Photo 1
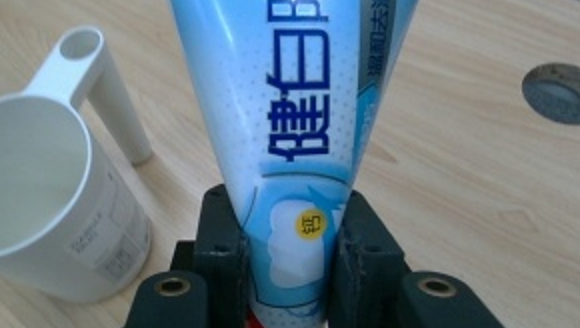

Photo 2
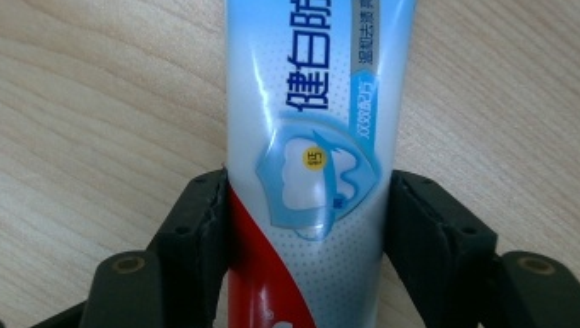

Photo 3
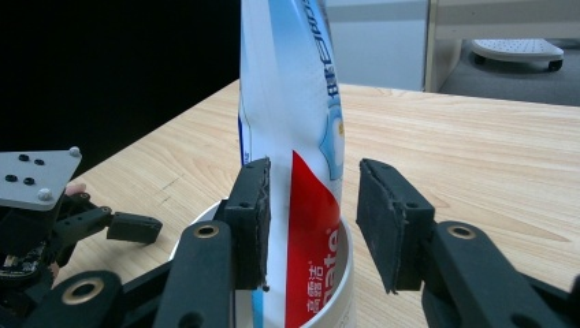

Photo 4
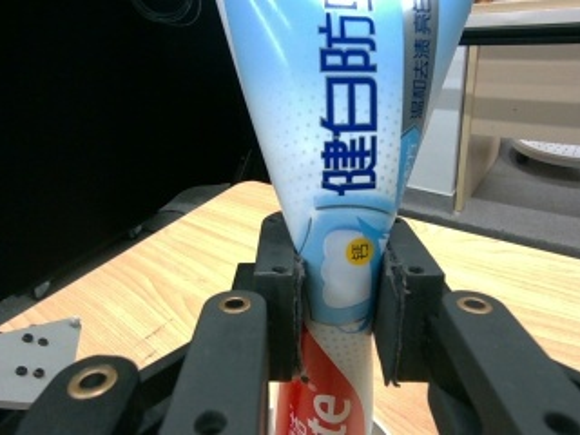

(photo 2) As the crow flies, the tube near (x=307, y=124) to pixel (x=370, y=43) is 27 mm.
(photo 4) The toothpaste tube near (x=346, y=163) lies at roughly 74 mm from the camera.
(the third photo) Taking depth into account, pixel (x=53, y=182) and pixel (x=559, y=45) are 2310 mm apart.
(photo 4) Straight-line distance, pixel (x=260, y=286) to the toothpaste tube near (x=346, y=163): 29 mm.
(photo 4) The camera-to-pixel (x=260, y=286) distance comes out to 76 mm.
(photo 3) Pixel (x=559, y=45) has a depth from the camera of 1653 mm.
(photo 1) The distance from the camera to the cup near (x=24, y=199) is 213 mm.
